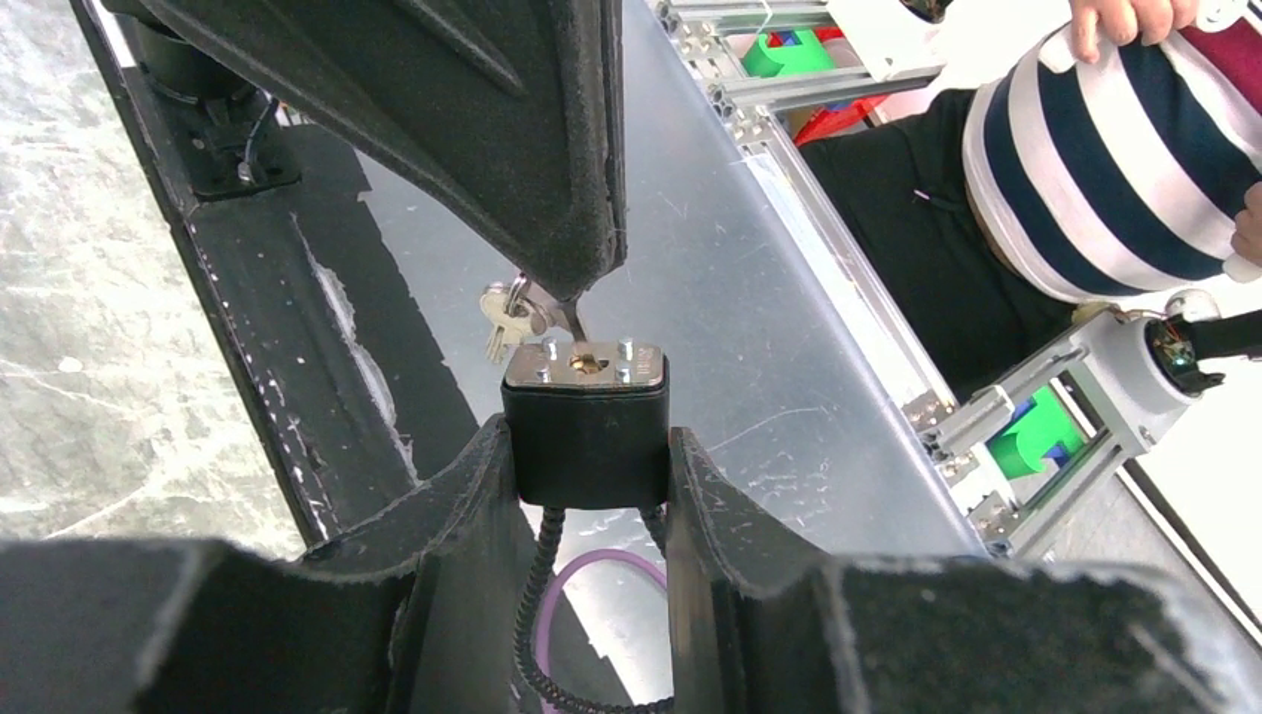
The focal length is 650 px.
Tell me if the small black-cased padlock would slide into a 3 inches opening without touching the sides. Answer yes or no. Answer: Yes.
